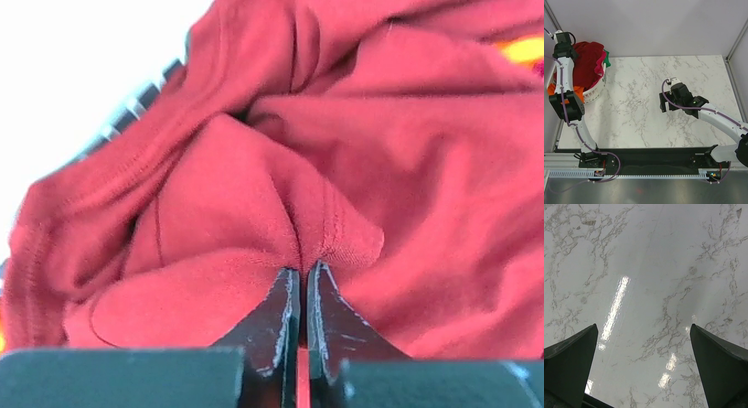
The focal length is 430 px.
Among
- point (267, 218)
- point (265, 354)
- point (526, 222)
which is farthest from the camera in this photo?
point (526, 222)

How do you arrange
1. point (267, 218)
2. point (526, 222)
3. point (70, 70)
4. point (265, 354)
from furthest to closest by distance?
point (70, 70) > point (526, 222) > point (267, 218) > point (265, 354)

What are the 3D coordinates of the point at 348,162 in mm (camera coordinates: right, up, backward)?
(39, 21, -220)

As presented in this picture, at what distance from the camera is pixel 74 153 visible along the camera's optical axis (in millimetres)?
241

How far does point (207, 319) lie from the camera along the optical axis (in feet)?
0.561

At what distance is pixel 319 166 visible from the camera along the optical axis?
0.225 metres

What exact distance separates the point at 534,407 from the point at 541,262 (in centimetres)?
19.7

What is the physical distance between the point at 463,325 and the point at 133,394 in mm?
194

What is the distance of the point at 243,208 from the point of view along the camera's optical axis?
0.603ft

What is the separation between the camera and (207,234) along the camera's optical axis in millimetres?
192

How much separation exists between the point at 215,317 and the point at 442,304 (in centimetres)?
10.7

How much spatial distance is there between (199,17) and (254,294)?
15.7 centimetres

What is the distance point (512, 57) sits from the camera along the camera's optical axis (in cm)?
21.7

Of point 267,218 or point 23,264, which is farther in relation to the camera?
point 23,264

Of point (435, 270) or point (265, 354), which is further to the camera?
point (435, 270)

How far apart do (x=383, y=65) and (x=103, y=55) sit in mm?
141

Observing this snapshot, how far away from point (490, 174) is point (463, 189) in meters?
0.014

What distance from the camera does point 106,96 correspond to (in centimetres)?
23.6

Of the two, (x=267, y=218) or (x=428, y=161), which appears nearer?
(x=267, y=218)

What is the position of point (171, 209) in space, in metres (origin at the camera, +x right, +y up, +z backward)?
(-0.046, -0.003, -0.206)

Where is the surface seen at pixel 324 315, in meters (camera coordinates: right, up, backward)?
(0.012, -0.025, -0.094)

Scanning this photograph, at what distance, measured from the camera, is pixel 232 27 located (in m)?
0.229

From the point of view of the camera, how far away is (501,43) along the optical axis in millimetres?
220
